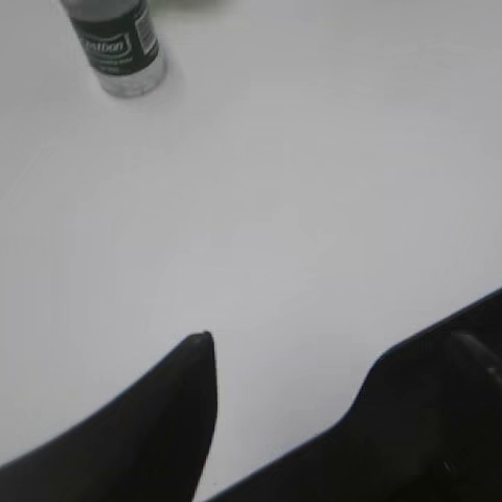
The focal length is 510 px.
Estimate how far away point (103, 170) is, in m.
0.402
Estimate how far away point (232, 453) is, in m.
0.307
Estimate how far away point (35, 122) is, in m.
0.423
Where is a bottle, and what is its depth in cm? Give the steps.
Position in the image: (113, 28)
Edge pixels: (86, 54), (151, 24)
Span in the image = sqrt((151 - 86)**2 + (54 - 24)**2) = 72 px
Real span ~ 5.5 cm
Depth = focal length * real span / span in the image = 510 * 5.5 / 72 = 39.0 cm
